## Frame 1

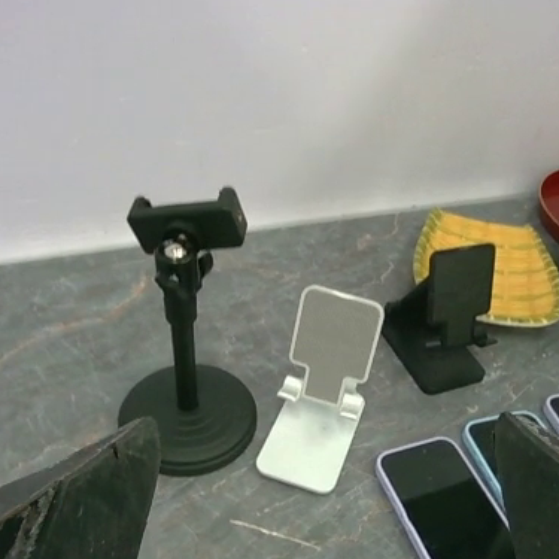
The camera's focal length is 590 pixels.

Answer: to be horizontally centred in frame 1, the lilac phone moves left.
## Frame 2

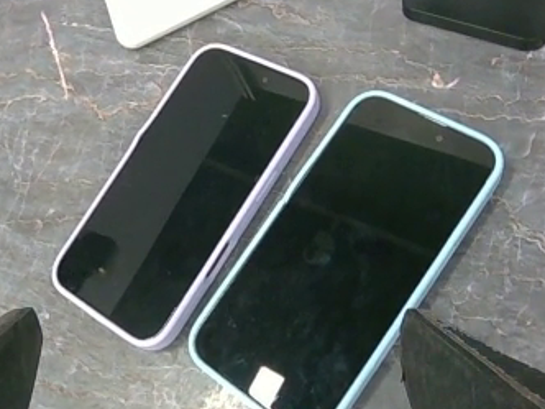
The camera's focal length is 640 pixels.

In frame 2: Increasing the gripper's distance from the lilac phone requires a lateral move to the right.
